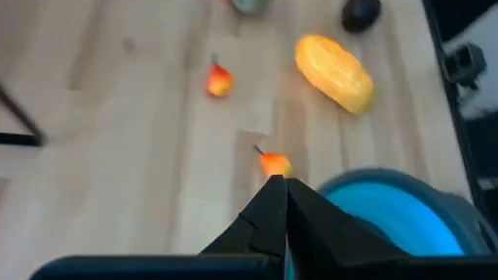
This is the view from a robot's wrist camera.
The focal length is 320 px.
the fruit at pixel <329, 67> vertical offset from gripper line, end-effector frame (inches; use signs: + is down):
-0.3
the fruit at pixel <329, 67> lateral offset from the gripper axis (inches; count left as positive):
-2.7
the fruit at pixel <329, 67> distance from viewpoint (inches):
13.5
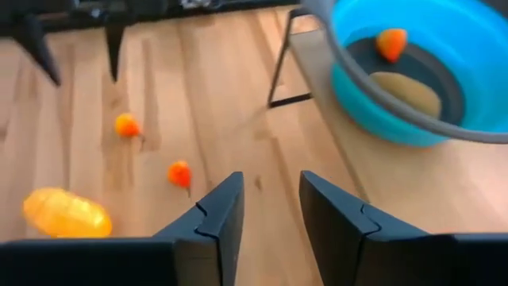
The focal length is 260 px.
the blue bowl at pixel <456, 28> vertical offset from gripper line, end-effector frame (inches; count down as positive):
-2.8
the blue bowl lateral offset from the gripper axis (inches; count left as positive):
-7.9
the blue bowl distance from viewpoint (inches):
10.5
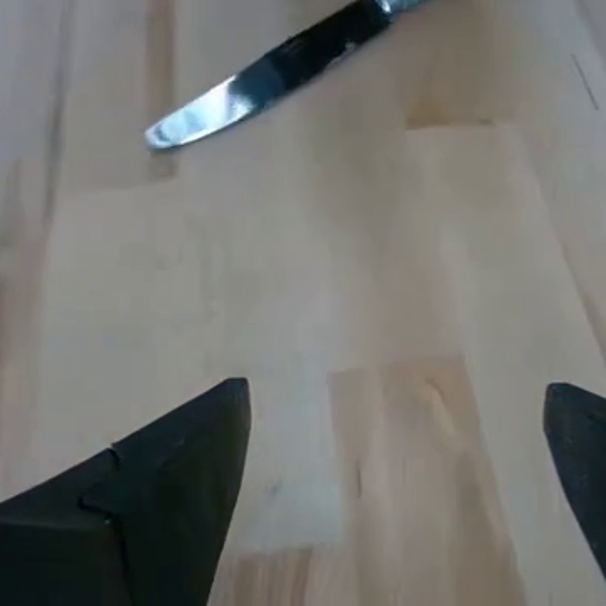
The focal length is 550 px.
the knife at pixel <290, 66> vertical offset from gripper line, end-effector frame (inches; use signs: + is down):
-2.8
the knife at pixel <290, 66> lateral offset from the gripper axis (inches; count left as positive):
1.4
the knife at pixel <290, 66> distance from viewpoint (inches):
8.6
